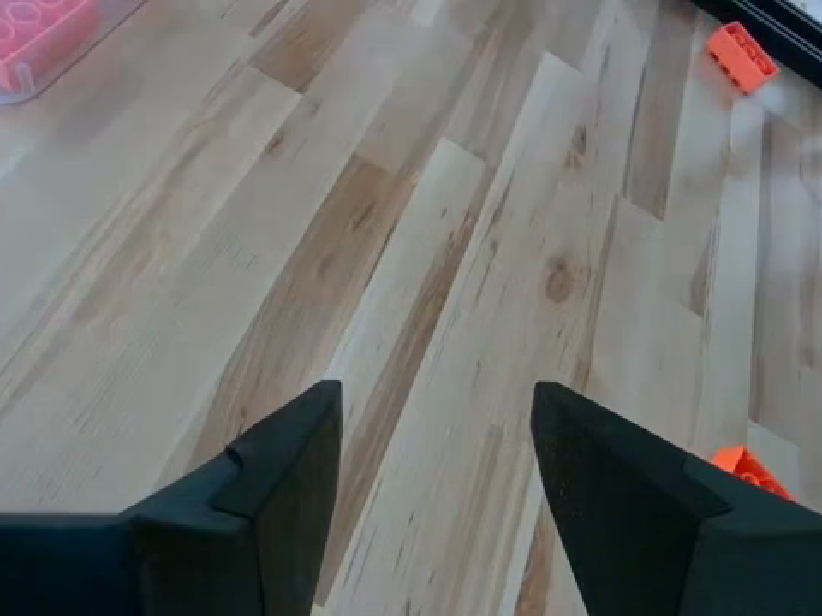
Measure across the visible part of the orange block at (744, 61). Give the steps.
Real span ≈ 6.5 cm
Opposite edges: (717, 31), (763, 83)
Span in pixels = √((763 - 717)² + (83 - 31)²) = 69 px
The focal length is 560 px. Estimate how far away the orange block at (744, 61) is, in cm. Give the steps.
Distance from the camera = focal length · real span / span in pixels = 560 · 6.5 / 69 = 52.8 cm
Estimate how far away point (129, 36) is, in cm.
30.8
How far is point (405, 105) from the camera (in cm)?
36.0
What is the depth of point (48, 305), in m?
0.24
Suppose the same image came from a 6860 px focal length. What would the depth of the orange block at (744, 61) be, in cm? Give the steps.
Distance from the camera = focal length · real span / span in pixels = 6860 · 6.5 / 69 = 646.2 cm
